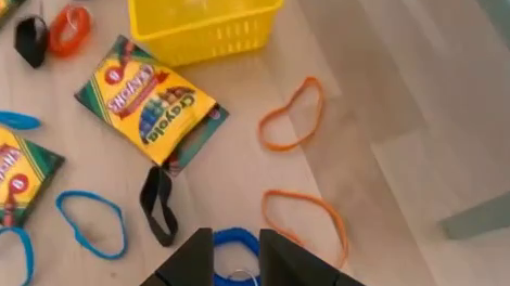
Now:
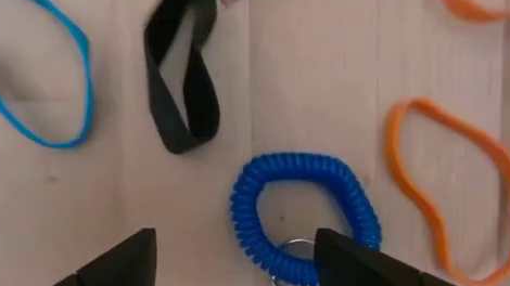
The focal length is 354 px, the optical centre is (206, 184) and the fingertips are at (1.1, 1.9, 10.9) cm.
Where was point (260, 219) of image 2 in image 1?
[214, 266]
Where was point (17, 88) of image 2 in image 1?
[94, 237]
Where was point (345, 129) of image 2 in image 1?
[243, 213]
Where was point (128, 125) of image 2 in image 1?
[143, 241]
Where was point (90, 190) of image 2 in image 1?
[131, 274]
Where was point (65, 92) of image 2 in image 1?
[114, 233]
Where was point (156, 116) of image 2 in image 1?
[155, 233]
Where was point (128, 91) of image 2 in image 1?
[140, 226]
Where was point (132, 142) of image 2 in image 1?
[146, 247]
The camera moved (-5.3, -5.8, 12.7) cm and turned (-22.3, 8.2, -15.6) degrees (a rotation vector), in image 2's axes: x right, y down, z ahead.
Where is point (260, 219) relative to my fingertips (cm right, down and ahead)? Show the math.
In image 1: (214, 266)
Lens distortion: small
With the camera's turn undone = (214, 266) rotated by (22.3, -8.2, 15.6) degrees = (160, 120)
Shift in x = 160 − 260 = -100 px
Pixels from centre = 160 − 206 = -46 px
Depth = (focal length × move right − pixels from centre × move ahead) / shift = (354 × (-5.3) − (-46) × 12.7) / (-100) = (-1876.2 − (-584.2)) / (-100) = -1292 / (-100) = 12.9 cm
Right of the camera = (x − centre x) × depth / focal length = (260 − 206) × 12.9 / 354 = 2.0 cm
Down from the camera = (y − centre y) × depth / focal length = (219 − 184) × 12.9 / 354 = 1.3 cm
Offset = (right, down, depth) − fingertips = (2.0, 1.3, 12.9) − (1.1, 1.9, 10.9) = (0.9, -0.6, 2.0) cm
Between the fingers? no
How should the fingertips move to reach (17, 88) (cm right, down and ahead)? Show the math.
In image 1: (94, 237)
Lens distortion: small
With the camera's turn undone = (94, 237) rotated by (22.3, -8.2, 15.6) degrees = (38, 54)
Shift in y = 54 − 88 = -34 px
Pixels from centre = 54 − 184 = -130 px
Depth = (focal length × move down − pixels from centre × move ahead) / shift = (354 × (-5.8) − (-130) × 12.7) / (-34) = (-2053.2 − (-1651)) / (-34) = -402.2 / (-34) = 11.8 cm
Right of the camera = (x − centre x) × depth / focal length = (17 − 206) × 11.8 / 354 = -6.3 cm
Down from the camera = (y − centre y) × depth / focal length = (88 − 184) × 11.8 / 354 = -3.2 cm
Offset = (right, down, depth) − fingertips = (-6.3, -3.2, 11.8) − (1.1, 1.9, 10.9) = (-7.4, -5.1, 0.9) cm
Between the fingers? no
